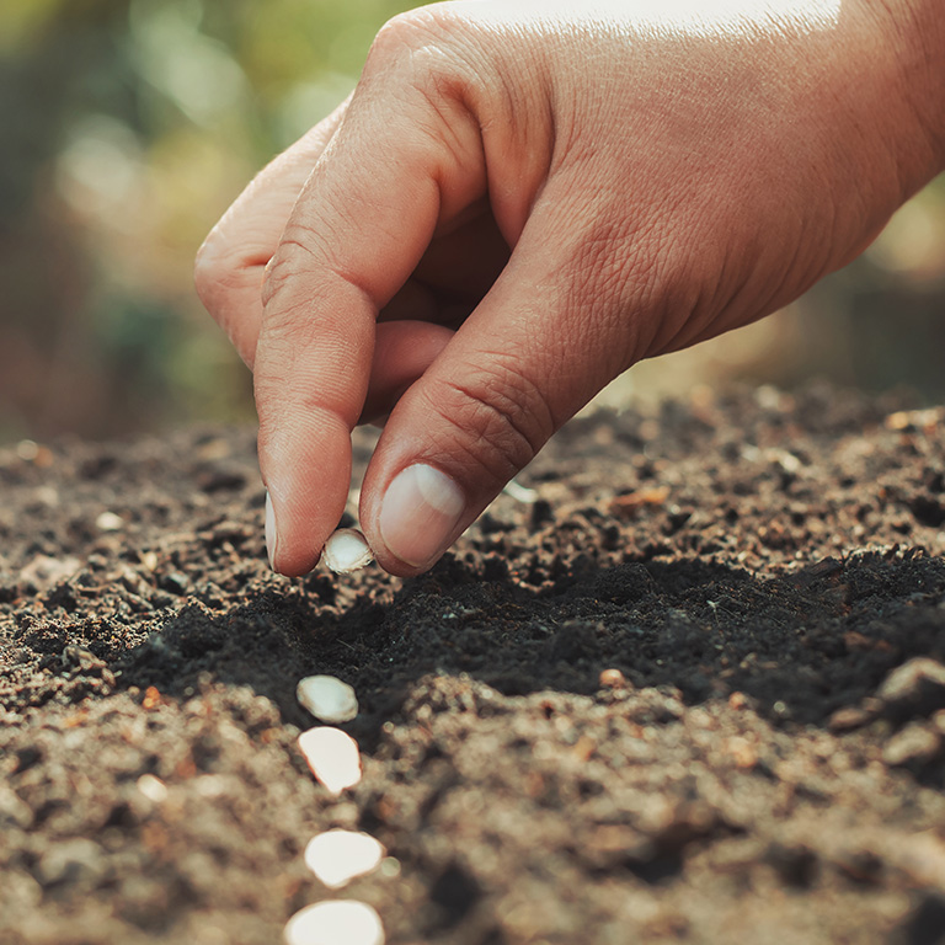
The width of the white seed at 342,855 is 0.8 cm.
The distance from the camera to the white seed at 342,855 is 20.2 cm.
